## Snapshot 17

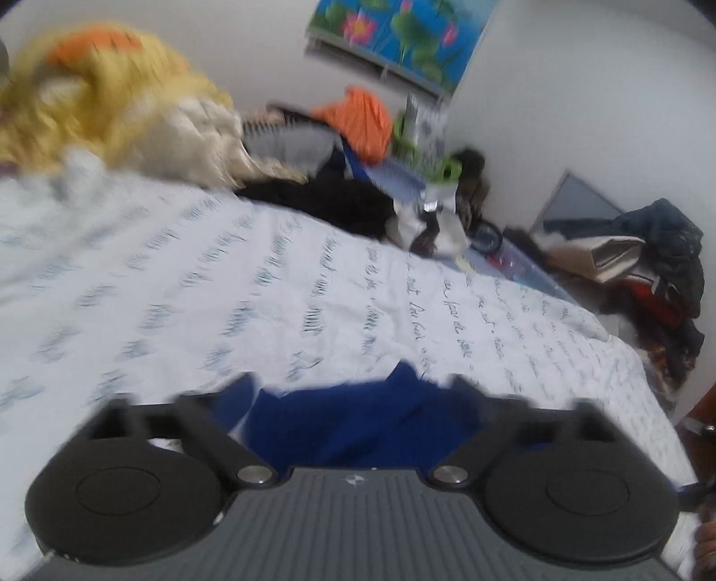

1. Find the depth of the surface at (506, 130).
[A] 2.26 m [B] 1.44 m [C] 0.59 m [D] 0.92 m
[A] 2.26 m
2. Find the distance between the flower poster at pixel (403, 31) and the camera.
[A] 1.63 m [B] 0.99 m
[A] 1.63 m
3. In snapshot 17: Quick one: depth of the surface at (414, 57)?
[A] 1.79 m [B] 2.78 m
[A] 1.79 m
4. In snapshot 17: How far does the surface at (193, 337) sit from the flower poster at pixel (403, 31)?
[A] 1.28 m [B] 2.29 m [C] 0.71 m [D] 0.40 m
[B] 2.29 m
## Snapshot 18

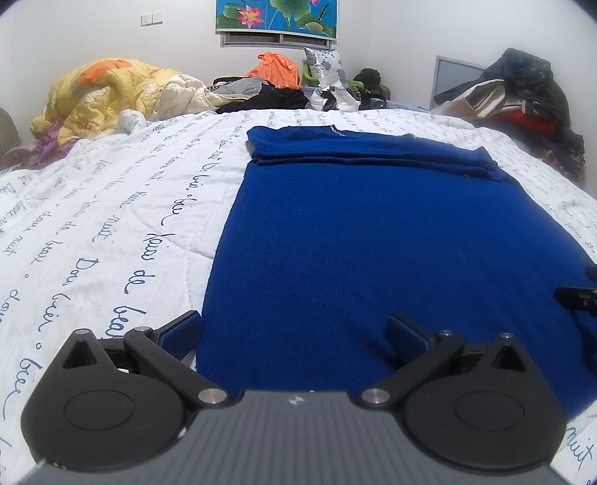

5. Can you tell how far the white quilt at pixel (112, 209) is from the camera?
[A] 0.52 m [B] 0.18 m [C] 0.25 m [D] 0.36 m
[C] 0.25 m
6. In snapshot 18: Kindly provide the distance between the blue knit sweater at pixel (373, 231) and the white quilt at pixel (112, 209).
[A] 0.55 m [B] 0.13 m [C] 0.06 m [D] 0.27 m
[D] 0.27 m
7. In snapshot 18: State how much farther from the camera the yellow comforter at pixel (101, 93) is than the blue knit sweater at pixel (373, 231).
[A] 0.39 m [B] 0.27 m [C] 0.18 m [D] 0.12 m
[A] 0.39 m
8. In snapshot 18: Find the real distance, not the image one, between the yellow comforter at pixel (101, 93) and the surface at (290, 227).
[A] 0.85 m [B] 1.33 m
[A] 0.85 m
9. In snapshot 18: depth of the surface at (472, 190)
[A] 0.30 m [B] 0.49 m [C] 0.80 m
[A] 0.30 m
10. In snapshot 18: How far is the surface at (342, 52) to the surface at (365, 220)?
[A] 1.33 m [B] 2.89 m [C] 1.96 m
[B] 2.89 m
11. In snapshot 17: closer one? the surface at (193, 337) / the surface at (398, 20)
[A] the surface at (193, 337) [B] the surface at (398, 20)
[A] the surface at (193, 337)
